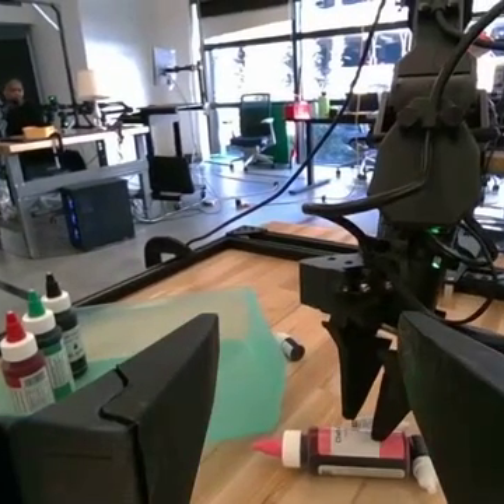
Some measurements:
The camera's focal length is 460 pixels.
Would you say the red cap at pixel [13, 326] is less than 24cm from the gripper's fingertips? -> No
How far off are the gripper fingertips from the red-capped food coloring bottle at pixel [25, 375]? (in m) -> Around 0.361m
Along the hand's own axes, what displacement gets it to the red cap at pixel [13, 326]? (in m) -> Left: 0.228m, down: 0.130m, forward: 0.240m
